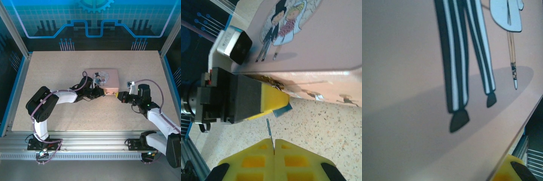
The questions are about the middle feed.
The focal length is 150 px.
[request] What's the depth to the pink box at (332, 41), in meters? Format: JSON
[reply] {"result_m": 0.124}
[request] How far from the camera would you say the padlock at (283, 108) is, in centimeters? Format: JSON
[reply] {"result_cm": 18.8}
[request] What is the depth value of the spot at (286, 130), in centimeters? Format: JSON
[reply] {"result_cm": 26.2}
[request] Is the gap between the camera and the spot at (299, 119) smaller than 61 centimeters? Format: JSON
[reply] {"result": true}
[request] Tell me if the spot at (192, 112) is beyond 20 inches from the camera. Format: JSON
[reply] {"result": false}
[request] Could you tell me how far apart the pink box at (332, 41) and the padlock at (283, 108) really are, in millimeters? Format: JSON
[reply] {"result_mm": 98}
